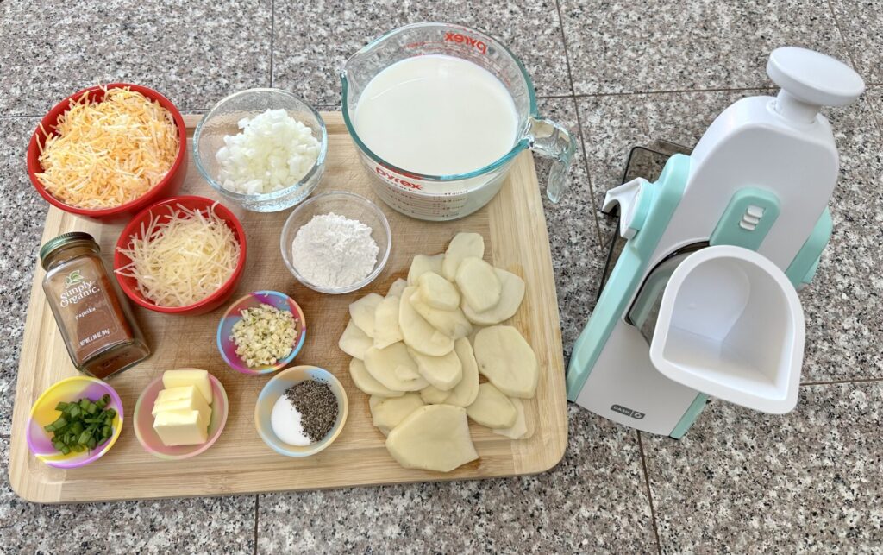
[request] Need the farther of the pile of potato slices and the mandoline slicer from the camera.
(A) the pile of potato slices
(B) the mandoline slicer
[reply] (A)
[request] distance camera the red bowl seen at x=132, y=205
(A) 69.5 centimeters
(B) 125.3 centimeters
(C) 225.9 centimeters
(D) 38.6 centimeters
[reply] (A)
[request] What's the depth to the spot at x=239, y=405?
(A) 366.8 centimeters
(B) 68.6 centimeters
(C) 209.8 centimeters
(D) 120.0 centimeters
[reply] (B)
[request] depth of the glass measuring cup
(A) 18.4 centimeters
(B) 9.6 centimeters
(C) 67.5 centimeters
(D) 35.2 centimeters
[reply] (C)
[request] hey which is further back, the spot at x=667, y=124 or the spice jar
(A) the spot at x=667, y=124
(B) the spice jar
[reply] (A)
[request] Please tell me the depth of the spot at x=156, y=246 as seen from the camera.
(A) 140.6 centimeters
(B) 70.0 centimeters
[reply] (B)
